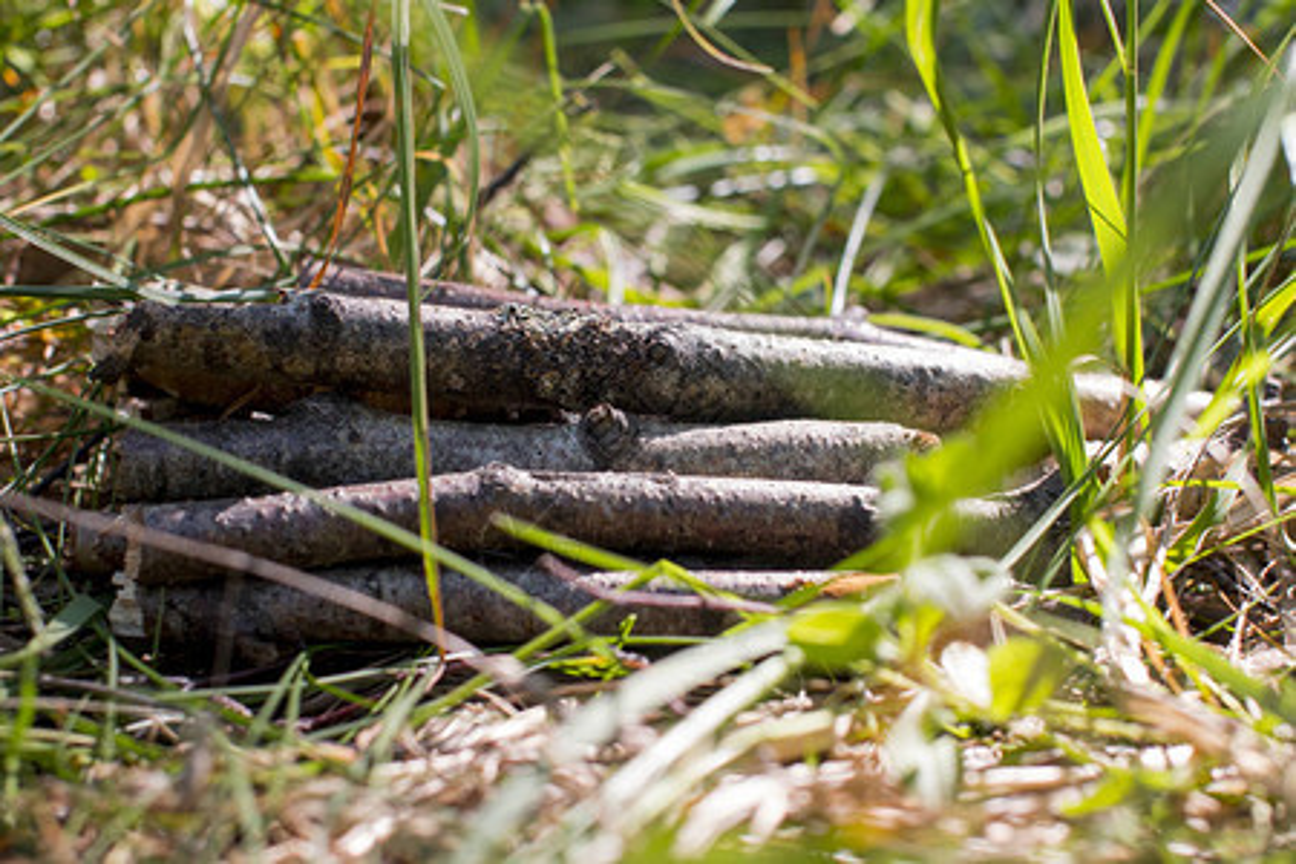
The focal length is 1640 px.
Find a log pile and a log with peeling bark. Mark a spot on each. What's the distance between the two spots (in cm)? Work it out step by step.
Log pile: at (522, 444), depth ~ 48.7 cm
Log with peeling bark: at (563, 364), depth ~ 48.9 cm
Offset across the image ~ 2.7 cm
Depth offset = 48.9 - 48.7 = 0.2 cm
Straight-line distance = sqrt(offset across the image**2 + depth offset**2) = sqrt(2.7**2 + 0.2**2) = 2.7 cm
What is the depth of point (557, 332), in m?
0.488
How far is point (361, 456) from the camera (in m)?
0.478
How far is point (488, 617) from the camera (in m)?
0.458
